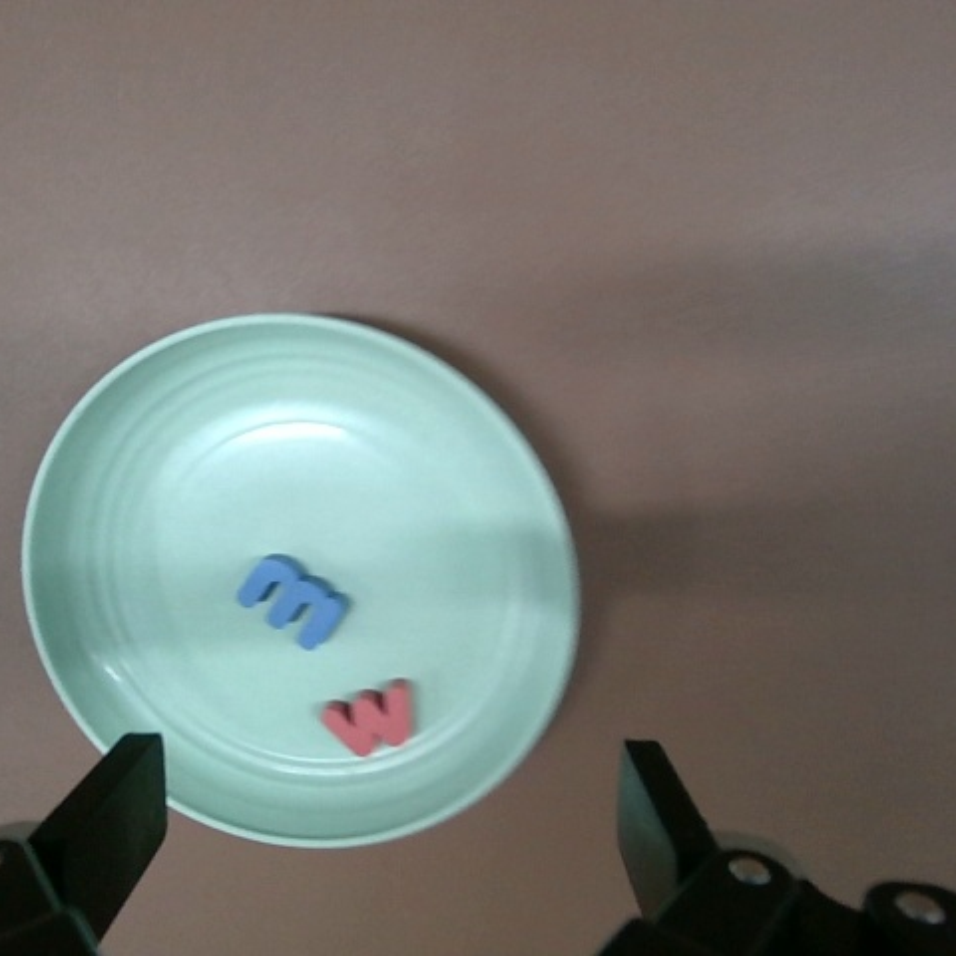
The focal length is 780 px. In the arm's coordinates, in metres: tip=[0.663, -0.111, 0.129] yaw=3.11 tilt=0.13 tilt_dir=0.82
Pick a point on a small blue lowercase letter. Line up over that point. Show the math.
Small blue lowercase letter: pixel (293, 598)
Spot straight below the gripper: (444, 589)
Error right in the picture ≈ -0.056 m
Error up in the picture ≈ -0.002 m
Picture right, in the arm's axes = (cos(yaw), sin(yaw)) = (cos(3.11), sin(3.11)) = (-1.000, 0.032)
Picture up, in the arm's axes = (-sin(yaw), cos(yaw)) = (-0.032, -1.000)
Move = error right × picture right + error up × picture up = -0.056 × (-1.000, 0.032) + (-0.002) × (-0.032, -1.000) = (0.056, 0.000) m
New position = tip + move = (0.663, -0.111) + (0.056, 0.000) = (0.719, -0.111) m
Distance to move = √(0.056² + 0.000²) = 0.056 m
Lined up to begin with (within 0.02 m)? 0.056 ≥ 0.02, so no
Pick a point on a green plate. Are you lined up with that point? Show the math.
Green plate: pixel (98, 498)
Spot straight below the gripper: (444, 589)
Error right in the picture ≈ -0.127 m
Error up in the picture ≈ 0.037 m
Picture right, in the arm's axes = (cos(yaw), sin(yaw)) = (cos(3.11), sin(3.11)) = (-1.000, 0.032)
Picture up, in the arm's axes = (-sin(yaw), cos(yaw)) = (-0.032, -1.000)
Move = error right × picture right + error up × picture up = -0.127 × (-1.000, 0.032) + 0.037 × (-0.032, -1.000) = (0.126, -0.041) m
New position = tip + move = (0.663, -0.111) + (0.126, -0.041) = (0.789, -0.152) m
Distance to move = √(0.126² + (-0.041)²) = 0.133 m
Lined up (within 0.02 m)? 0.133 ≥ 0.02, so no
